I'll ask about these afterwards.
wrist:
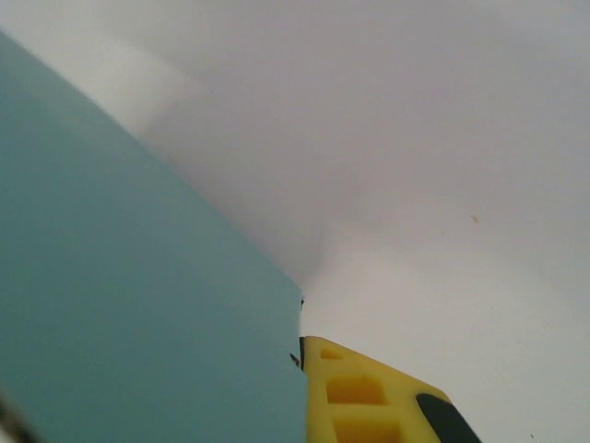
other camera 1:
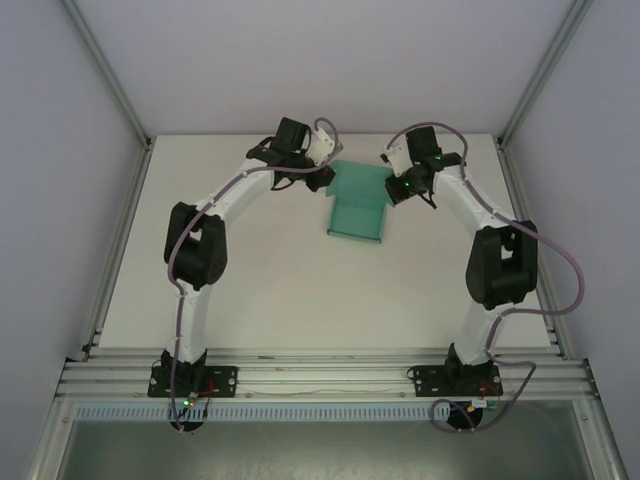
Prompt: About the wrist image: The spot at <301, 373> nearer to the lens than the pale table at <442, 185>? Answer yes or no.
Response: Yes.

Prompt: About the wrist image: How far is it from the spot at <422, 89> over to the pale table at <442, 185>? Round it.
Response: 6 cm.

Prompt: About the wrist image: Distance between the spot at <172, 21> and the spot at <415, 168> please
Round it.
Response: 19 cm.

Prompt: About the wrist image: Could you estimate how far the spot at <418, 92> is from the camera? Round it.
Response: 23 cm.

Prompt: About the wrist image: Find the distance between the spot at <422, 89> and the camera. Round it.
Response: 23 cm.

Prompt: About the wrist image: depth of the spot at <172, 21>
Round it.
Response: 24 cm.

